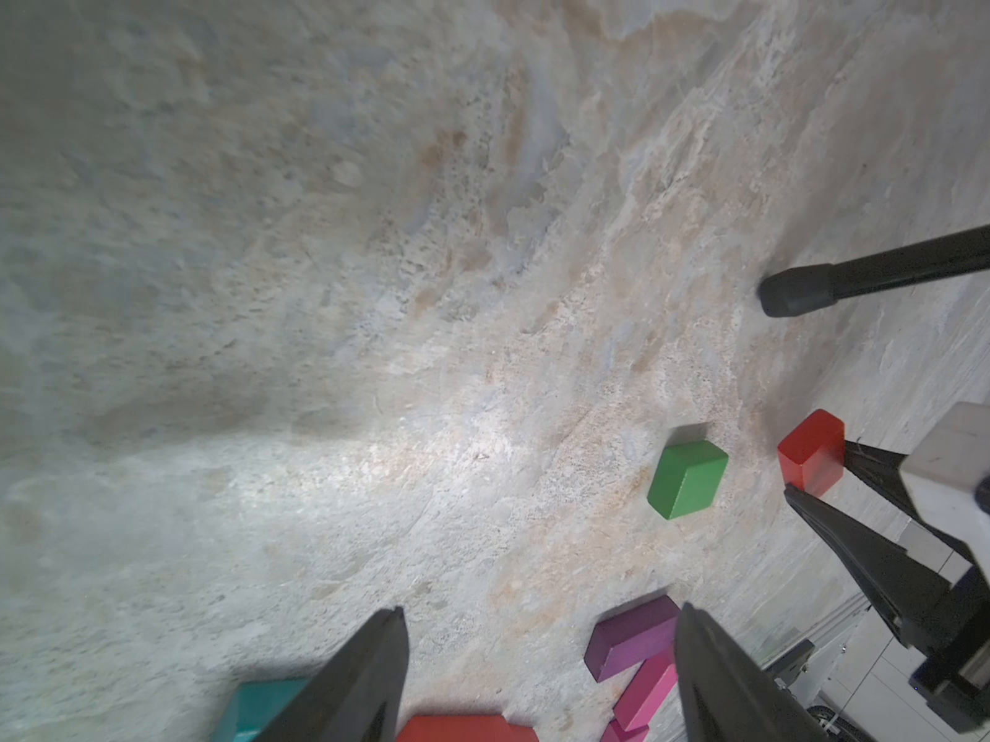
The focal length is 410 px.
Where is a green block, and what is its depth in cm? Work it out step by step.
Pixel: (693, 465)
Endpoints: (673, 517), (700, 441)
Size in pixels = √((700 - 673)² + (517 - 441)²) = 81 px
Real size ≈ 3.6 cm
Depth = focal length · real size / size in pixels = 410 · 3.6 / 81 = 18.2 cm
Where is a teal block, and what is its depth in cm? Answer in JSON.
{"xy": [260, 699], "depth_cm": 12.8}
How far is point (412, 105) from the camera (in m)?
0.090
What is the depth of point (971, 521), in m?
0.146
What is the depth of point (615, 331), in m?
0.148
